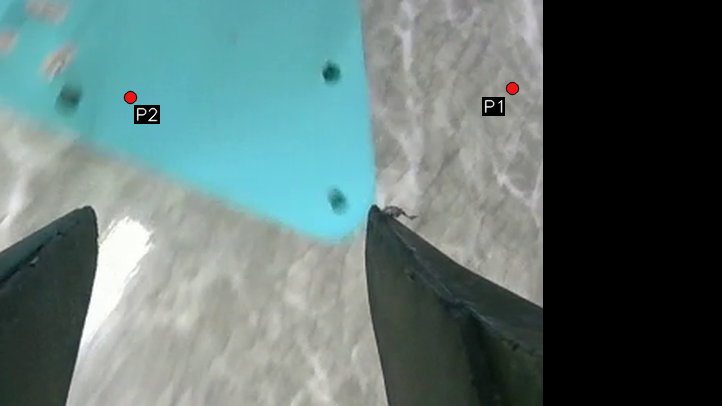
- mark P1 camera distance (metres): 0.256
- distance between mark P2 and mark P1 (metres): 0.161
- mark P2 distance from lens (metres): 0.177
